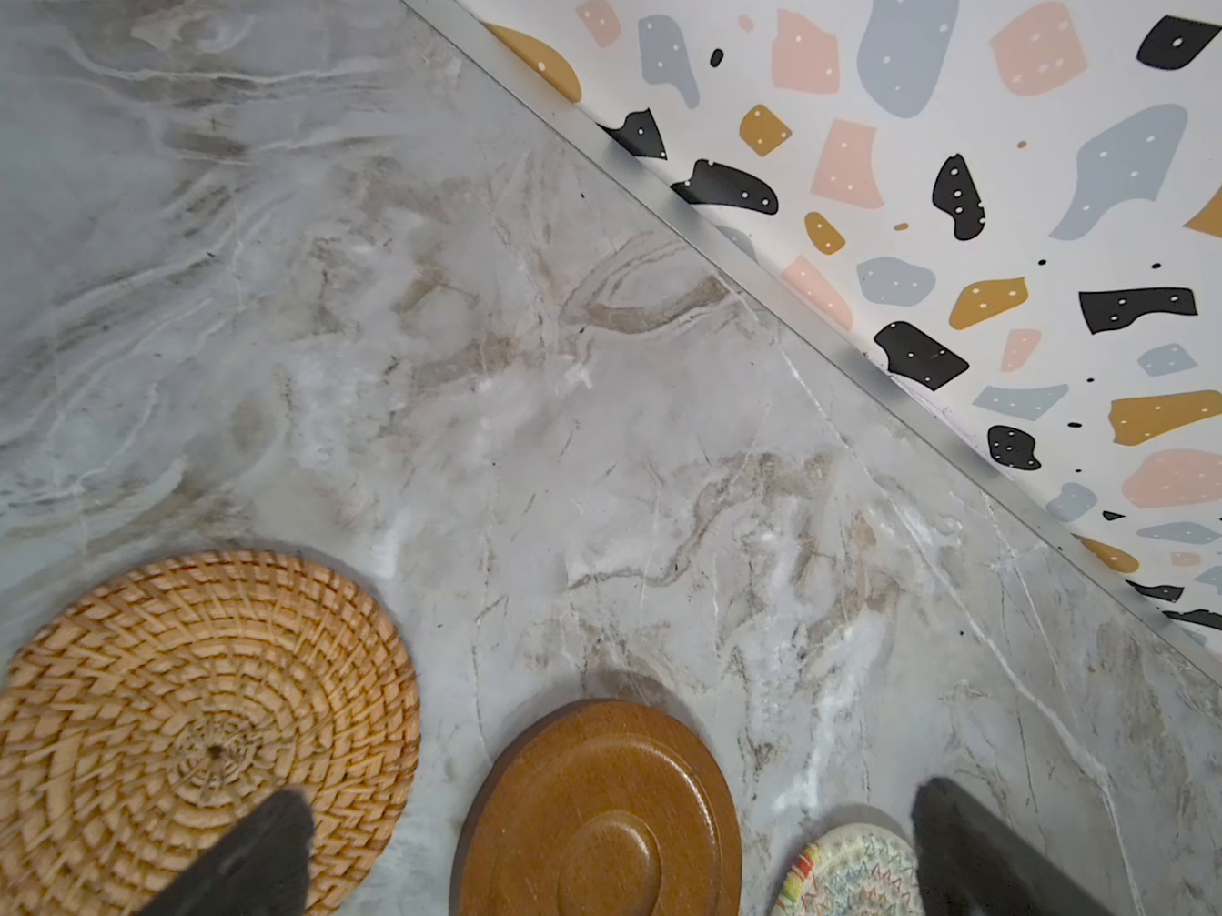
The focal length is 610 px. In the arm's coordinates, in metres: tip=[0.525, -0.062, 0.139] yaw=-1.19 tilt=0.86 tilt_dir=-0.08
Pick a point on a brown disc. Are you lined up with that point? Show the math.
Brown disc: pixel (597, 862)
Where the gripper would land if lowered vertically: (424, 748)
Offset right in the picture ≈ 0.061 m
Offset up in the picture ≈ -0.038 m
Picture right, in the arm's axes = (cos(yaw), sin(yaw)) = (cos(-1.19), sin(-1.19)) = (0.372, -0.928)
Picture up, in the arm's axes = (-sin(yaw), cos(yaw)) = (0.928, 0.372)
Move = offset right × picture right + offset up × picture up = 0.061 × (0.372, -0.928) + (-0.038) × (0.928, 0.372) = (-0.013, -0.071) m
Goal = tip + move = (0.525, -0.062) + (-0.013, -0.071) = (0.512, -0.133) m
Length of the move = √((-0.013)² + (-0.071)²) = 0.072 m
Lined up (within 0.02 m)? 0.072 ≥ 0.02, so no
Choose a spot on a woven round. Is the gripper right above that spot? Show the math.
Woven round: pixel (215, 684)
Where the gripper would land if lowered vertically: (424, 748)
Offset right in the picture ≈ -0.061 m
Offset up in the picture ≈ 0.020 m
Picture right, in the arm's axes = (cos(yaw), sin(yaw)) = (cos(-1.19), sin(-1.19)) = (0.372, -0.928)
Picture up, in the arm's axes = (-sin(yaw), cos(yaw)) = (0.928, 0.372)
Move = offset right × picture right + offset up × picture up = -0.061 × (0.372, -0.928) + 0.020 × (0.928, 0.372) = (-0.004, 0.064) m
Goal = tip + move = (0.525, -0.062) + (-0.004, 0.064) = (0.521, 0.002) m
Length of the move = √((-0.004)² + 0.064²) = 0.064 m
Lined up (within 0.02 m)? 0.064 ≥ 0.02, so no
